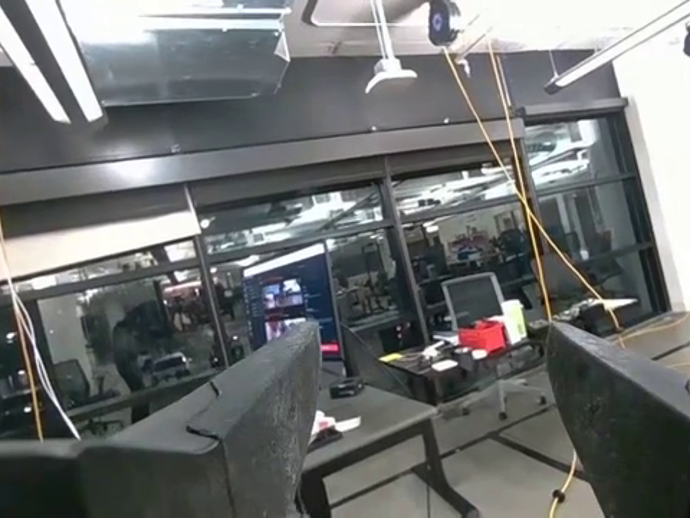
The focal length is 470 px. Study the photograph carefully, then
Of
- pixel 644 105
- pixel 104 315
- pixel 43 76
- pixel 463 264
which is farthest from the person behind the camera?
pixel 644 105

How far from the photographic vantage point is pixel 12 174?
3032 millimetres

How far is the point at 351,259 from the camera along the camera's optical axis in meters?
3.792

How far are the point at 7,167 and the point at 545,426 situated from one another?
381.7cm

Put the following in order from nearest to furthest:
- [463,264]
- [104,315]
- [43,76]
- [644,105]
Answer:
[43,76]
[104,315]
[463,264]
[644,105]

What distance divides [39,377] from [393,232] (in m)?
2.624

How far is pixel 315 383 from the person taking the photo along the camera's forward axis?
0.328 ft

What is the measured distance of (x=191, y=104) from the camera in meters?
3.368

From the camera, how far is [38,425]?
9.887ft

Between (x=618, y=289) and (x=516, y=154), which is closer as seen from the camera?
(x=516, y=154)

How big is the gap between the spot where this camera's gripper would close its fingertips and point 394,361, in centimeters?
278.9

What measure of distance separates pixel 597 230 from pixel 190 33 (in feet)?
14.260

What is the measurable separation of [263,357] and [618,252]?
5669 millimetres

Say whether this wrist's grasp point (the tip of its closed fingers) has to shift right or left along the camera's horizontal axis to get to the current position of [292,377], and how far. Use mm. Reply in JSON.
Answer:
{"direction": "left", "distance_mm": 32}

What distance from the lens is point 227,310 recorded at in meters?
3.482

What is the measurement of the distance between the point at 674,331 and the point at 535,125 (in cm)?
248.0

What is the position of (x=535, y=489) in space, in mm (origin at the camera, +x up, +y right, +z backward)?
(-1240, 1020, -2381)

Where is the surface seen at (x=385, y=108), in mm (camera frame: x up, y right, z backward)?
(1233, 344, -3799)

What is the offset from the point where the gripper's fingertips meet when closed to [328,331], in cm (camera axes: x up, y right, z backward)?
(-16.9, -6.2, -110.8)

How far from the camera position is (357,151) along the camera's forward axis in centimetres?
368.4

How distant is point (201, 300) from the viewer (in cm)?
346.8

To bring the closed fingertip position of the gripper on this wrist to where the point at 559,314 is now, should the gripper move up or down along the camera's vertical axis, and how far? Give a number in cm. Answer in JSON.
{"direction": "down", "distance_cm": 32.7}

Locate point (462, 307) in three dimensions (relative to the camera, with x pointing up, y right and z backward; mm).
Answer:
(-373, 910, -3522)

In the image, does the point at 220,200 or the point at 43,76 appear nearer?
the point at 43,76

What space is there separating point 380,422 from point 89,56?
2481 mm

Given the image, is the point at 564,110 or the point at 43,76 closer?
the point at 43,76

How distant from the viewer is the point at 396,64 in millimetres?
2361
